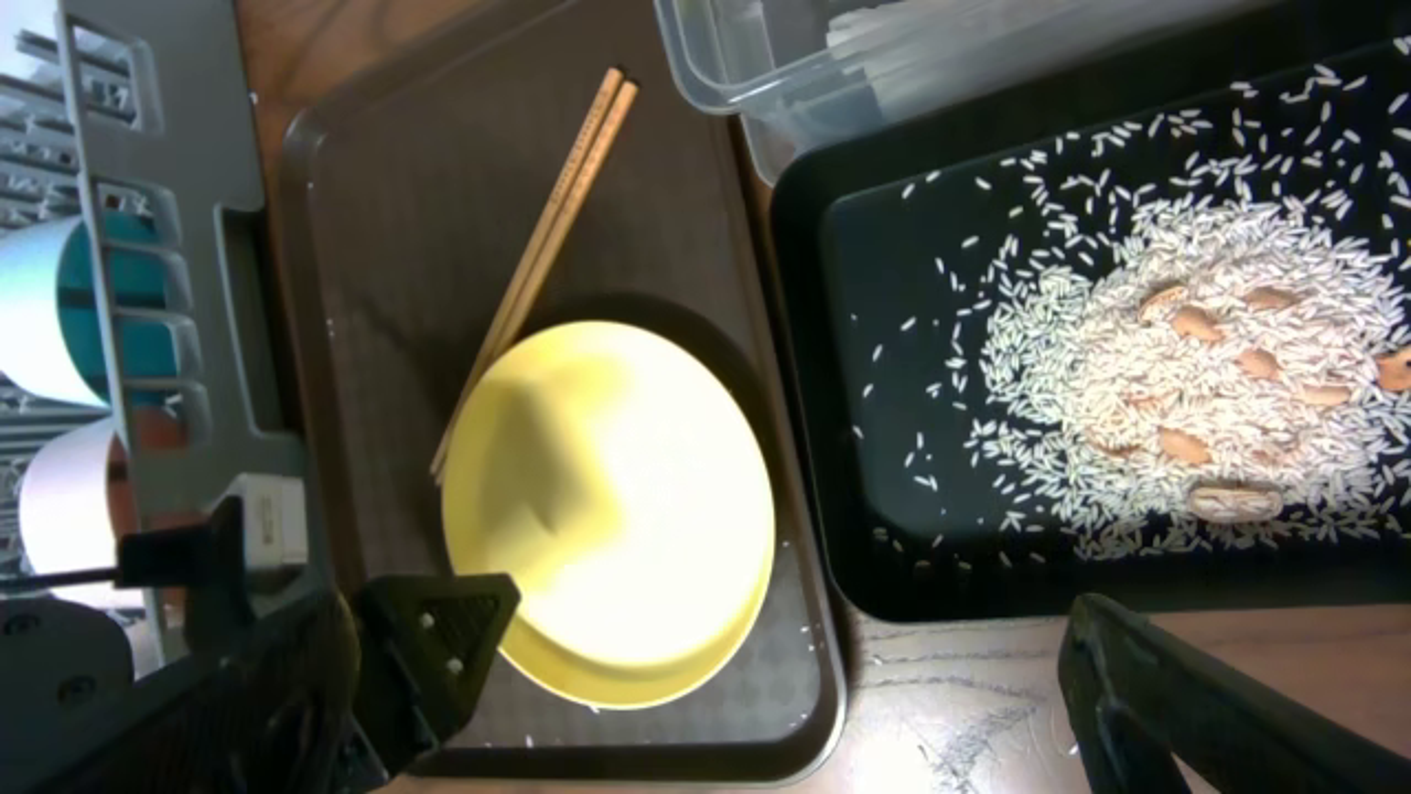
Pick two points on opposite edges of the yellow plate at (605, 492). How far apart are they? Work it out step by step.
Actual size ≈ 19.0 cm
Edges: (516, 348), (705, 679)
Size in pixels = √((705 − 516)² + (679 − 348)²) = 381 px
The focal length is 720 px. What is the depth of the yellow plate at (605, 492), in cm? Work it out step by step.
Distance from the camera = focal length × actual size / size in pixels = 720 × 19.0 / 381 = 35.9 cm
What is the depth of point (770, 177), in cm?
32.1
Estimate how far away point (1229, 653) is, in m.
0.261
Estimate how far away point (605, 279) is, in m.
0.367
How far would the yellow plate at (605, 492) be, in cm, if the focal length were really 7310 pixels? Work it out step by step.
Distance from the camera = focal length × actual size / size in pixels = 7310 × 19.0 / 381 = 364.5 cm
